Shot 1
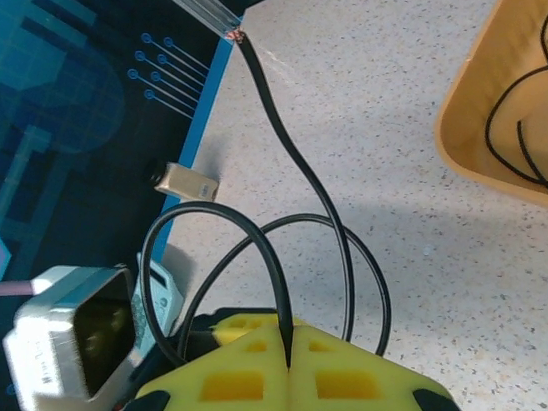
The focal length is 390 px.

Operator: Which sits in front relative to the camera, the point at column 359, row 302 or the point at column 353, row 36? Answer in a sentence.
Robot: I'd say the point at column 359, row 302.
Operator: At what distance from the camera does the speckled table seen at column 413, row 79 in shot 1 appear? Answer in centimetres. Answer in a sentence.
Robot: The speckled table seen at column 413, row 79 in shot 1 sits about 41.9 centimeters away.
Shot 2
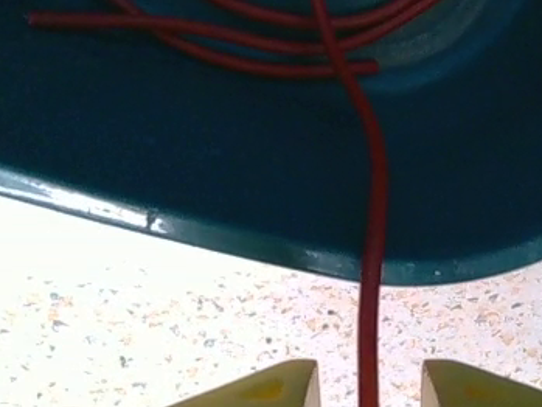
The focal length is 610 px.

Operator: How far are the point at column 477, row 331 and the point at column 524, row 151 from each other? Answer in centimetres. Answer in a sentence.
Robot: It comes to 9.8 centimeters.
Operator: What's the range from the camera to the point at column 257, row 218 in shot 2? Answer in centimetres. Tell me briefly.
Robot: Approximately 9.7 centimeters.
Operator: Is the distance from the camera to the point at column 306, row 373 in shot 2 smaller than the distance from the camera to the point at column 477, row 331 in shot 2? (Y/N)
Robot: Y
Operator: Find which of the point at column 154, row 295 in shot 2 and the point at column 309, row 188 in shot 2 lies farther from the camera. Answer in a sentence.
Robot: The point at column 154, row 295 in shot 2 is the farther one.
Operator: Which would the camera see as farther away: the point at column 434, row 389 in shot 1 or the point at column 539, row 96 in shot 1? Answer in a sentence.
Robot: The point at column 539, row 96 in shot 1 is further.
